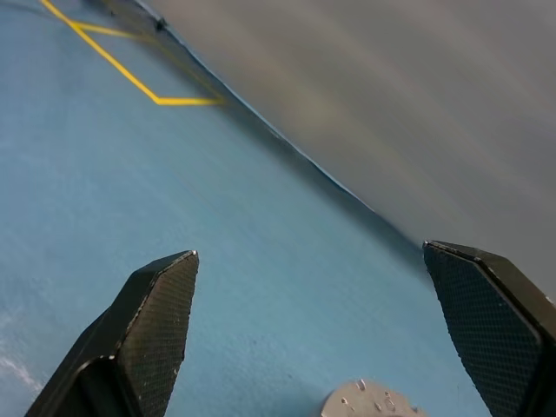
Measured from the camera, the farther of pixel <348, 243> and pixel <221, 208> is pixel <348, 243>.
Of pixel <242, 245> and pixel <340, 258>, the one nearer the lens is pixel <242, 245>.
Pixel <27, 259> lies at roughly 7.6in from the camera.
